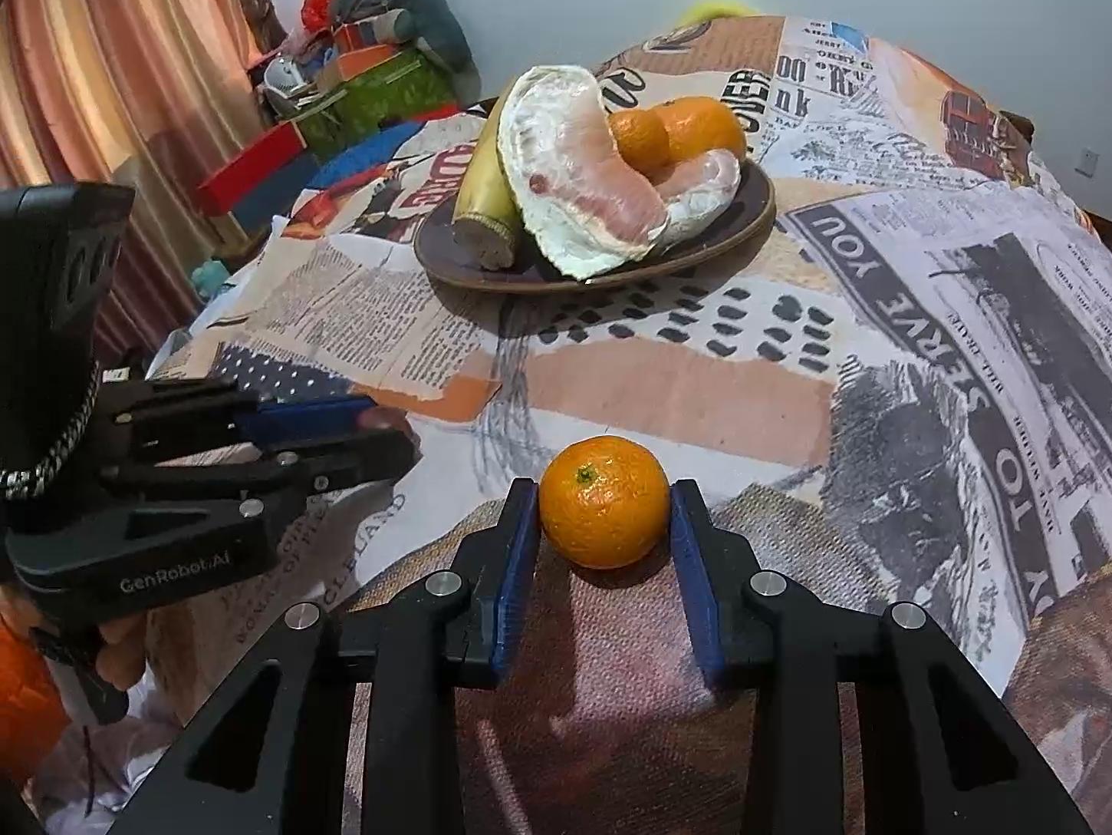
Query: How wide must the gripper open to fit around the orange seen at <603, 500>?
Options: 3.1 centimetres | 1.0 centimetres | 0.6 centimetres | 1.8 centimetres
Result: 3.1 centimetres
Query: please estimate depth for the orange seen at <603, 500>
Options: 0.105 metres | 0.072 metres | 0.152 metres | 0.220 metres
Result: 0.105 metres
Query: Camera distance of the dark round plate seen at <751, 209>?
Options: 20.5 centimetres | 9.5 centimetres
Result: 20.5 centimetres
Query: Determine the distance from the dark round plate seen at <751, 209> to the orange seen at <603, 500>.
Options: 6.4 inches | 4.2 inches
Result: 6.4 inches
